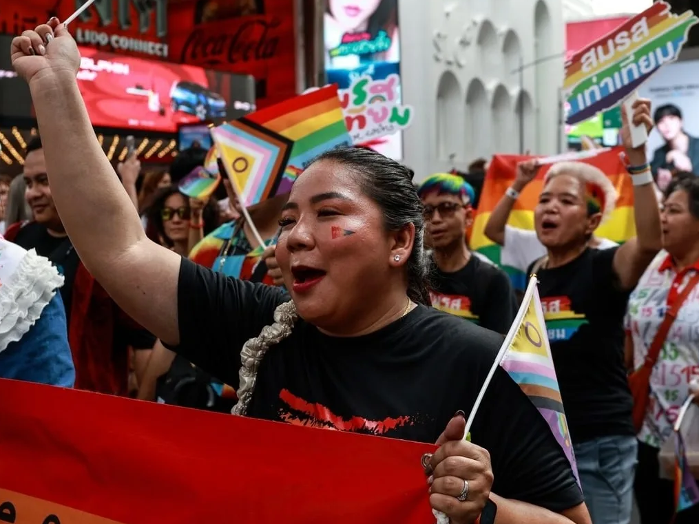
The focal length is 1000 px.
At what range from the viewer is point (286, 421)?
6.69ft

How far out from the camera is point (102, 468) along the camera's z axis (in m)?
2.09

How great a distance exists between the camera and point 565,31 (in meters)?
42.6

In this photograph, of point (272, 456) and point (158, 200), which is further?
point (158, 200)

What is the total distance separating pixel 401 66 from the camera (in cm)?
2891

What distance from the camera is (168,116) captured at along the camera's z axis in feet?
64.0

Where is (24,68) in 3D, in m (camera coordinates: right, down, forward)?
(-0.71, -0.42, 2.18)

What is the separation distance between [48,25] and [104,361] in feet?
6.59

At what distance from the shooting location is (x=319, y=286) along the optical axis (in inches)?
78.6

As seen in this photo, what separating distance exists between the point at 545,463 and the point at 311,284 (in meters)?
0.57

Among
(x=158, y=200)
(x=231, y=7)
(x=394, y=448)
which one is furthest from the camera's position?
(x=231, y=7)

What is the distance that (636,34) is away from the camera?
4.94 metres

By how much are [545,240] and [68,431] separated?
8.78ft

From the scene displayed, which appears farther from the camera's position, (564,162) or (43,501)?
(564,162)

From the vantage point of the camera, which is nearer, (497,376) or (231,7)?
(497,376)

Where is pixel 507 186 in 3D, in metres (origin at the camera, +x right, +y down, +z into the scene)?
(1.31, -0.63, 8.35)

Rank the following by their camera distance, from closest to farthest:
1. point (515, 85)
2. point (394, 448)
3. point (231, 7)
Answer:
point (394, 448)
point (231, 7)
point (515, 85)

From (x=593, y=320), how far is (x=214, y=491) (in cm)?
262

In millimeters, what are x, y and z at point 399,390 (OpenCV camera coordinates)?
(98, 249, 1941)

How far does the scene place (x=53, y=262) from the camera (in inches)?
161

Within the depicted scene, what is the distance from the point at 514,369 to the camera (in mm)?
1785

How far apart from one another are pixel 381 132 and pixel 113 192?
17.7 ft

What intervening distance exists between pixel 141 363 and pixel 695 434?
7.97ft
